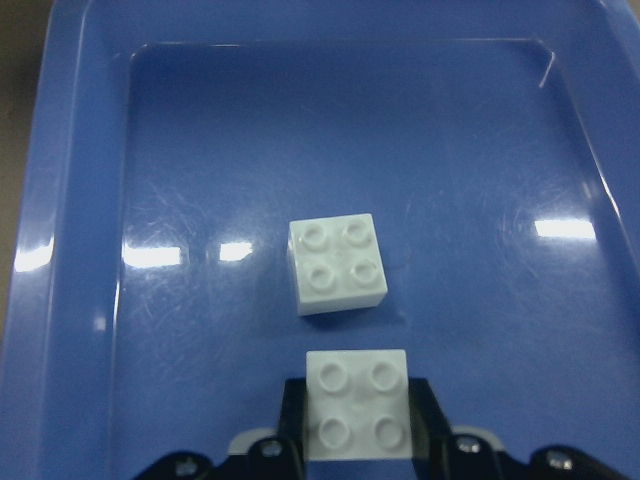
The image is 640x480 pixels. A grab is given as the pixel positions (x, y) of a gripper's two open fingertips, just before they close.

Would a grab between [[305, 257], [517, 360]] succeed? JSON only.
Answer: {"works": false, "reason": "finger_hits_object"}

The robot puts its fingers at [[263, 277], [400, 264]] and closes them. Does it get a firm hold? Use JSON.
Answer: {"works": true}

